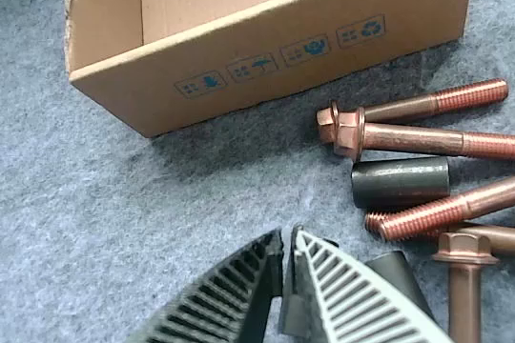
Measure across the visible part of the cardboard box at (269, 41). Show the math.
True size: about 15.2 cm
Edge pixels: (67, 41), (445, 41)
Size in the image = 445 - 67 = 378 px
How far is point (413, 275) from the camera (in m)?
0.144
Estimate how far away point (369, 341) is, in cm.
8.5
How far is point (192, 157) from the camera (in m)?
0.196
